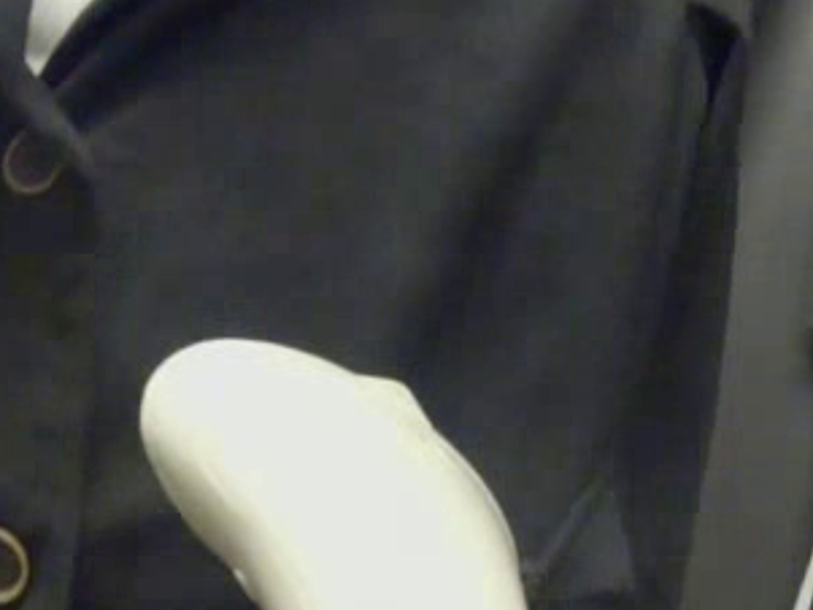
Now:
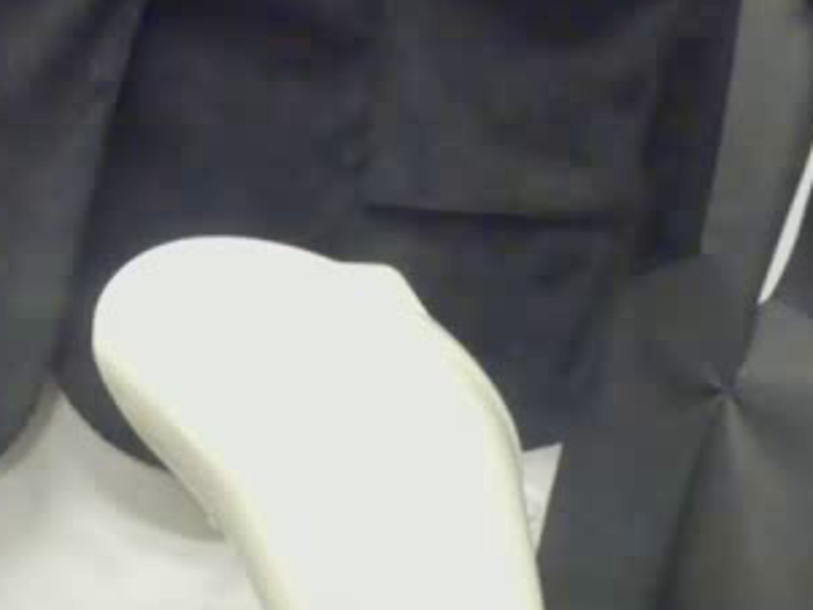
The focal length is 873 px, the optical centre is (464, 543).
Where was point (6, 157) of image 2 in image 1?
out of view
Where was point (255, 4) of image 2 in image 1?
out of view
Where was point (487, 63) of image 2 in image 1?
out of view
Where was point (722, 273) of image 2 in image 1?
out of view
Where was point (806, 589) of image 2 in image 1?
out of view
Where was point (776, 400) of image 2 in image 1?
out of view
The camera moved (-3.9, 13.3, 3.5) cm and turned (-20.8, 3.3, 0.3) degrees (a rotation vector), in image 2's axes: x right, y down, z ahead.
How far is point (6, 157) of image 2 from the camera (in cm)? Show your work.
Match in image 1: out of view, so can't triangulate
Estimated depth ~ 19.4 cm
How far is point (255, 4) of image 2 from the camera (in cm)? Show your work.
Match in image 1: out of view, so can't triangulate
Estimated depth ~ 20.0 cm
